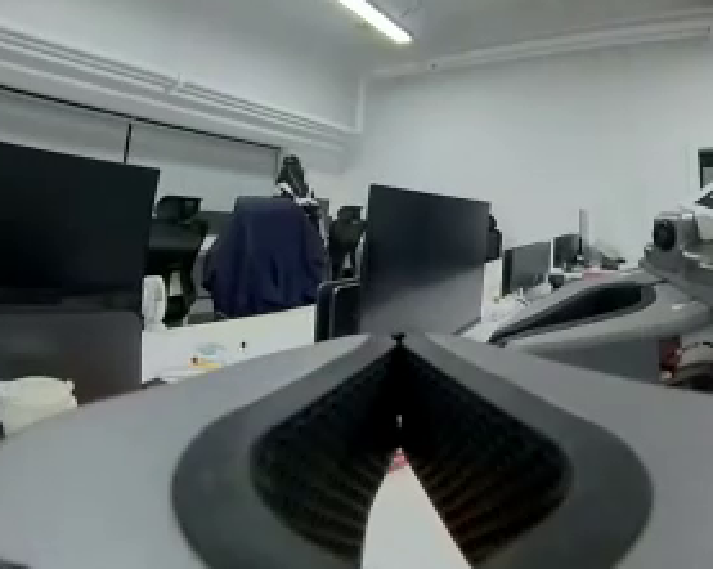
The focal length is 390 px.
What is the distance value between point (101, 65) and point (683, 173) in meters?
5.021

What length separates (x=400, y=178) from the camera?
4.442 m

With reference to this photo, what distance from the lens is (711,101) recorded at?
7.865 ft

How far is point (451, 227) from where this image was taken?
36.62 inches

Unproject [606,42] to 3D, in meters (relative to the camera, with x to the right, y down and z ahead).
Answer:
(2.340, -2.069, 2.647)

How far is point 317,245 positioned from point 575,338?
5.467 ft

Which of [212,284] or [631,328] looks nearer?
[631,328]

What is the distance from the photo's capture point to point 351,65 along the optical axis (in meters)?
4.415

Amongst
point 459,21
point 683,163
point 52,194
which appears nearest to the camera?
point 52,194

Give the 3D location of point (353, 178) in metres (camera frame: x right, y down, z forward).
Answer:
(-0.045, -1.316, 4.837)

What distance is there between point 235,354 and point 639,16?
4.027m

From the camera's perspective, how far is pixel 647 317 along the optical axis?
157mm

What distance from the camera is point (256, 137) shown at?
13.628ft

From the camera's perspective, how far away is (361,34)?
159.50 inches

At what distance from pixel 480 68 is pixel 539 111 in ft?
2.850

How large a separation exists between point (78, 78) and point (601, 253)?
4698 mm

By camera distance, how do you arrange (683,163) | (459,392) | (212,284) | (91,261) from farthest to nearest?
1. (683,163)
2. (212,284)
3. (91,261)
4. (459,392)

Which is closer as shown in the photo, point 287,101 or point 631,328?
point 631,328

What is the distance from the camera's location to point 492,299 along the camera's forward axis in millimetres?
1750

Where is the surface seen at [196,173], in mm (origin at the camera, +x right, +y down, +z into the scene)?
(-1716, -1080, 3913)

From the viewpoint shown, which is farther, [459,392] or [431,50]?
[431,50]

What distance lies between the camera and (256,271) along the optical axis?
5.102 ft

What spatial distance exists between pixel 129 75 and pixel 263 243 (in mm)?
2292
